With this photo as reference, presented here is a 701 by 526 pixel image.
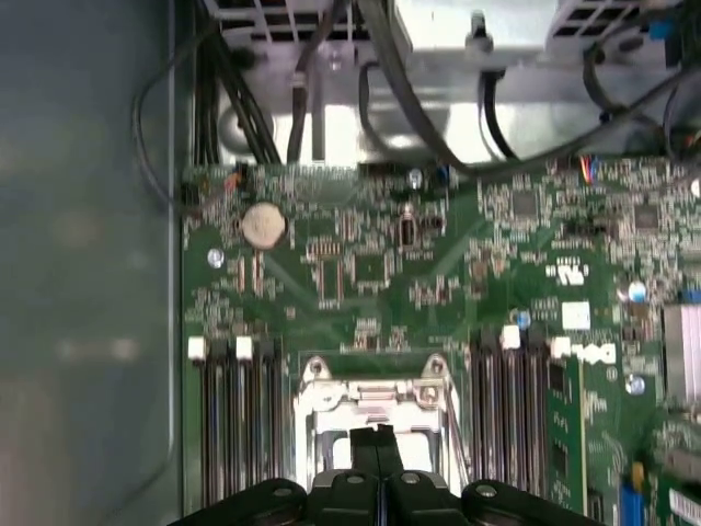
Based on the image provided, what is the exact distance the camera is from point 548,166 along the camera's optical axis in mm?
206

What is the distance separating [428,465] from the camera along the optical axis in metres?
0.192

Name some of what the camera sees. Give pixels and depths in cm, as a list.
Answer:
- green board (360, 264): 20.4 cm
- round silver battery (261, 225): 20.0 cm

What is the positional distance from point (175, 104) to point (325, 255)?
101 millimetres

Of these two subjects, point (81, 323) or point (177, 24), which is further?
point (177, 24)

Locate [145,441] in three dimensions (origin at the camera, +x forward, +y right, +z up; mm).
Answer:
(171, -81, -69)

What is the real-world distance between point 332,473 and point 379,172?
137mm

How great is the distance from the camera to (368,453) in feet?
0.435

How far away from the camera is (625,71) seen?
22.3cm

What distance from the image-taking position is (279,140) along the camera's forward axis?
224 millimetres

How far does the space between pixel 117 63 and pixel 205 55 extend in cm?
7.4

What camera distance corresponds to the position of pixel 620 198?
0.673 ft

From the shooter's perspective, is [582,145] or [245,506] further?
[582,145]

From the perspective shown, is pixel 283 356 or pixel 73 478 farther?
pixel 283 356

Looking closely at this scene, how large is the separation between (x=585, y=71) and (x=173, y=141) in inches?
7.60

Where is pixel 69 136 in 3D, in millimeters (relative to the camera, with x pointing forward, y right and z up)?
(128, -83, 39)

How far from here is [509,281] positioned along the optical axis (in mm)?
204

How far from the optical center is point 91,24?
0.139 meters
